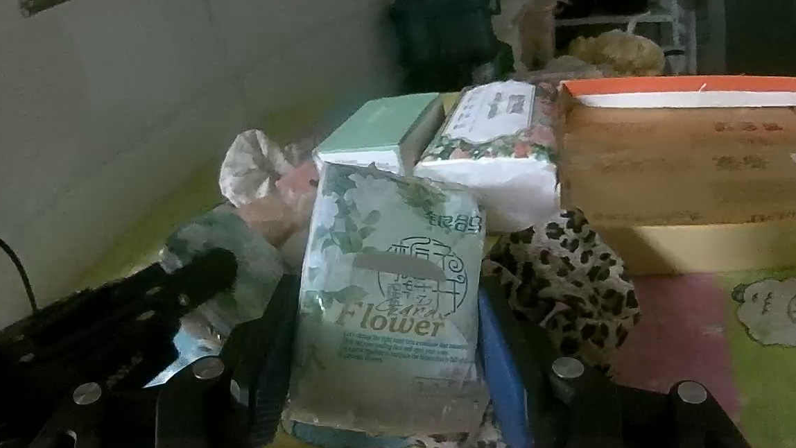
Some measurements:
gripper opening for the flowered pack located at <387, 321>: 0.044 m
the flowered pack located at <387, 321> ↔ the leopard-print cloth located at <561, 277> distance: 0.071 m
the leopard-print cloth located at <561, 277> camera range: 0.138 m
